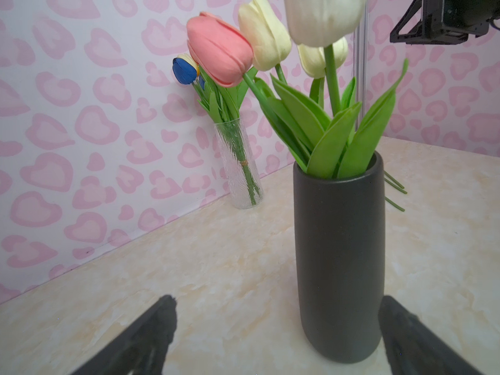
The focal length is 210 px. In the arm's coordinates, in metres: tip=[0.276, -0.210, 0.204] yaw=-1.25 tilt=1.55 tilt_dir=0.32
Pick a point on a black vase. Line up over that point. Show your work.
Black vase: at (339, 207)
Spot straight below the gripper: below the picture
Error right in the picture ≈ 0.048 m
Error up in the picture ≈ 0.064 m
Picture right, in the arm's axes = (cos(yaw), sin(yaw)) = (cos(-1.25), sin(-1.25)) = (0.315, -0.949)
Picture up, in the arm's axes = (-sin(yaw), cos(yaw)) = (0.949, 0.315)
Move = error right × picture right + error up × picture up = 0.048 × (0.315, -0.949) + 0.064 × (0.949, 0.315) = (0.076, -0.025) m
Target = tip + move = (0.276, -0.210) + (0.076, -0.025) = (0.352, -0.235) m
Distance to move = √(0.076² + (-0.025)²) = 0.080 m
Lined up to begin with (within 0.02 m)? 0.080 ≥ 0.02, so no
